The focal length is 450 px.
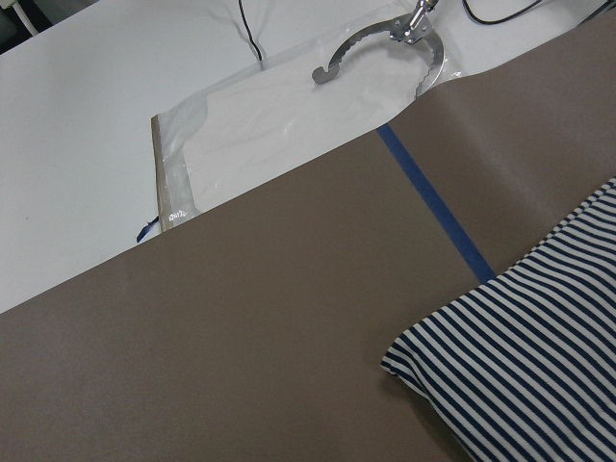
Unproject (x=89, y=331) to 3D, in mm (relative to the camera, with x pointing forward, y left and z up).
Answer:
(338, 165, -74)

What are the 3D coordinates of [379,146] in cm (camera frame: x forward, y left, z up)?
(34.0, -5.4, 6.6)

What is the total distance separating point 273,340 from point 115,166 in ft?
1.328

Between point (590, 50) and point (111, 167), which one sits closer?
point (590, 50)

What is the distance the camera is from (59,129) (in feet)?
2.182

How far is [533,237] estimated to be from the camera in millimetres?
272

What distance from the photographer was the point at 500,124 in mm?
318

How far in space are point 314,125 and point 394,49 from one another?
13.7 cm

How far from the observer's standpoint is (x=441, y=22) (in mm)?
542

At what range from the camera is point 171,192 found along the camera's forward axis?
0.518 meters

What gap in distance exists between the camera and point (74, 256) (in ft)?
1.730

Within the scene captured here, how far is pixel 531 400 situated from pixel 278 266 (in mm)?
174

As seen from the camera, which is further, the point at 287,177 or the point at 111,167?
the point at 111,167

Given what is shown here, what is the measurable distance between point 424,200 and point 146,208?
0.352m

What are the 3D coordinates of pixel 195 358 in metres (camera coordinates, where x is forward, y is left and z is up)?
(0.302, 0.076, -0.084)

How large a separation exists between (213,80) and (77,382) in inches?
17.09

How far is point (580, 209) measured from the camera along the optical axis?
0.891 feet

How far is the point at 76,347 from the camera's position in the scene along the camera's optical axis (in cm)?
33.4

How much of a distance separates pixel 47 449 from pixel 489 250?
31.9cm

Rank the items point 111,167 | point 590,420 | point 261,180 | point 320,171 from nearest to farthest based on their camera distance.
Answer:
point 590,420
point 320,171
point 261,180
point 111,167

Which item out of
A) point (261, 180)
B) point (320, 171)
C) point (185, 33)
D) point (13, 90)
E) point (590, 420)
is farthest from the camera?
point (13, 90)

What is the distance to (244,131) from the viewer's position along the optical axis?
1.764ft
